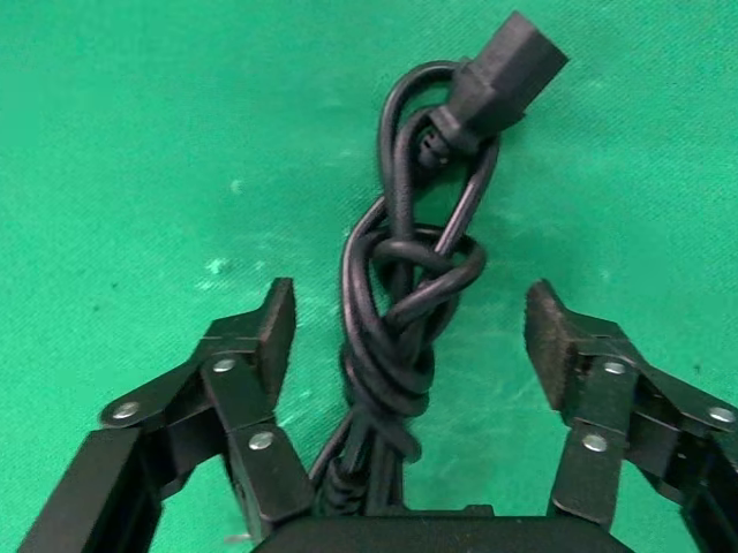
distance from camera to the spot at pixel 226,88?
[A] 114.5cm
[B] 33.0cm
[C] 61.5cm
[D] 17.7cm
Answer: [D] 17.7cm
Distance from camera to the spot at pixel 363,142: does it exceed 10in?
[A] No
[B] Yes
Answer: [A] No
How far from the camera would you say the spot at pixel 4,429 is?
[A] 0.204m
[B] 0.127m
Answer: [A] 0.204m
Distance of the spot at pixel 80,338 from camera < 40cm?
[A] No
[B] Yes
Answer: [B] Yes
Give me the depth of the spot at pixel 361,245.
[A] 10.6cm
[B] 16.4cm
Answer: [B] 16.4cm
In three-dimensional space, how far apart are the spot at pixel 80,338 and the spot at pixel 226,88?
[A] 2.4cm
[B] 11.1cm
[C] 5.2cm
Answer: [B] 11.1cm
